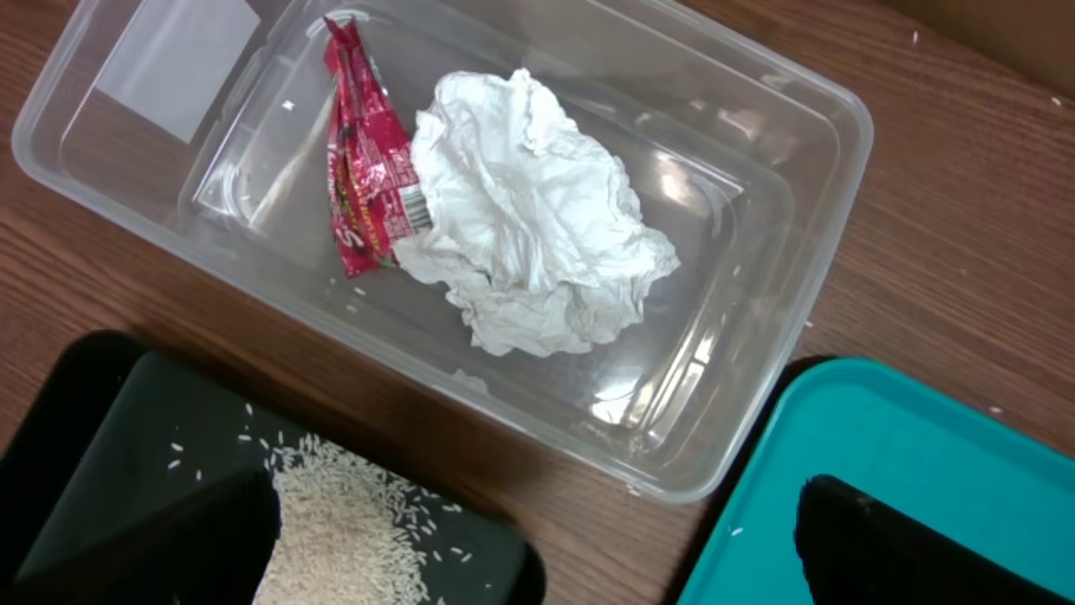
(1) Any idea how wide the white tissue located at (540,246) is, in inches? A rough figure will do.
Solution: 5 inches
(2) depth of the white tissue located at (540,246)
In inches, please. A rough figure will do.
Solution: 11 inches
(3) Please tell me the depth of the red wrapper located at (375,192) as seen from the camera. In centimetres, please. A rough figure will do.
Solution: 30 centimetres
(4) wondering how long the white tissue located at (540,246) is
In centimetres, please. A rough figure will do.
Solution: 16 centimetres
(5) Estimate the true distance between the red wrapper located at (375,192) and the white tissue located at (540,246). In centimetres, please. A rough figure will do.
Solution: 10 centimetres
